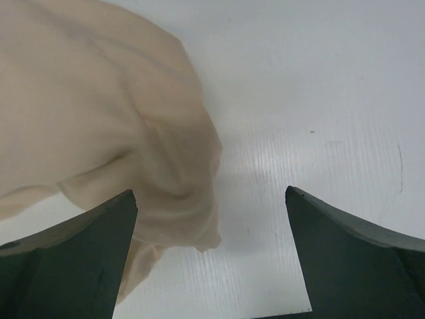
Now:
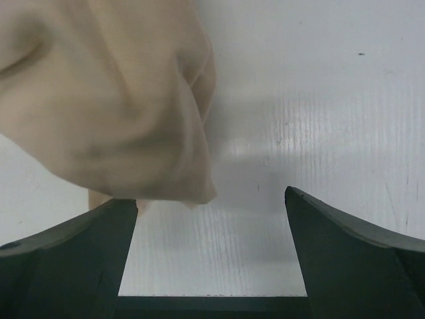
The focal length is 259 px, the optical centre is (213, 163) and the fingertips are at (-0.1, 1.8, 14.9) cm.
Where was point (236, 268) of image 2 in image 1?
[236, 296]
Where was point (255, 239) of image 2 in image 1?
[249, 271]
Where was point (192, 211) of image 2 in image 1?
[202, 253]
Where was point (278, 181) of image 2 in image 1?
[263, 223]
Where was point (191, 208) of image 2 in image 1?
[202, 251]
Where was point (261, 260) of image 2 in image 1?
[255, 287]
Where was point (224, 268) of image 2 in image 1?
[226, 297]
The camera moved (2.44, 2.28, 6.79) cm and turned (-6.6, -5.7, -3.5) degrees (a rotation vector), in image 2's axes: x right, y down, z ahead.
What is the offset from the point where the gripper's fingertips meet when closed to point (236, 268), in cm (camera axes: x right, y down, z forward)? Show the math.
Match in image 1: (236, 296)
Lens distortion: small
Corrected for the turn = (236, 296) rotated by (6.6, 5.7, 3.5) degrees = (253, 263)
Disparity in x = 253 - 236 = 17 px
Pixels from centre = 253 - 213 = 40 px
Depth = (focal length * move right - pixels from centre * move ahead) / disparity = (259 * 2.44 - 40 * 6.79) / 17 = (631.96 - 271.6) / 17 = 360.36 / 17 = 21.2 cm
Right of the camera = (x - centre x) * depth / focal length = (236 - 213) * 21.2 / 259 = 1.9 cm
Down from the camera = (y - centre y) * depth / focal length = (268 - 163) * 21.2 / 259 = 8.6 cm
From the fingertips = (right, down, depth) - fingertips = (1.9, 8.6, 21.2) - (-0.1, 1.8, 14.9) = (2.0, 6.8, 6.3) cm
Between the fingers? no
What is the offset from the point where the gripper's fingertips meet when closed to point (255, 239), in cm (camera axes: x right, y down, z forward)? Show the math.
Match in image 1: (249, 271)
Lens distortion: small
Corrected for the turn = (249, 271) rotated by (6.6, 5.7, 3.5) degrees = (268, 242)
Disparity in x = 268 - 255 = 13 px
Pixels from centre = 268 - 213 = 55 px
Depth = (focal length * move right - pixels from centre * move ahead) / disparity = (259 * 2.44 - 55 * 6.79) / 13 = (631.96 - 373.45) / 13 = 258.51 / 13 = 19.9 cm
Right of the camera = (x - centre x) * depth / focal length = (255 - 213) * 19.9 / 259 = 3.2 cm
Down from the camera = (y - centre y) * depth / focal length = (239 - 163) * 19.9 / 259 = 5.8 cm
From the fingertips = (right, down, depth) - fingertips = (3.2, 5.8, 19.9) - (-0.1, 1.8, 14.9) = (3.3, 4.0, 5.0) cm
Between the fingers? no
